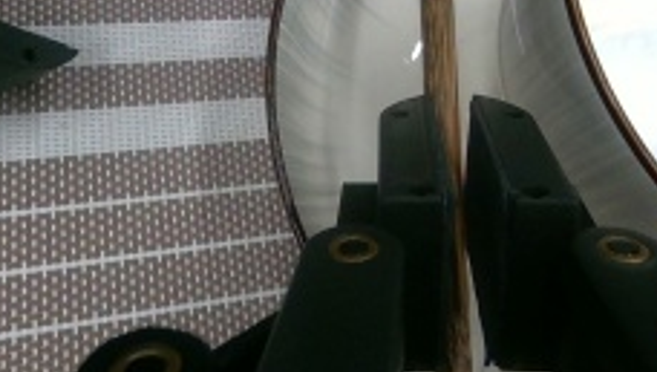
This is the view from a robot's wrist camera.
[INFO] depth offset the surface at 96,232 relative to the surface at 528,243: 7 centimetres
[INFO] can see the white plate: Yes
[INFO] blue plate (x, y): No blue plate in this image
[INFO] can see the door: No
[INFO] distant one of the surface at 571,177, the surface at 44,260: The surface at 44,260
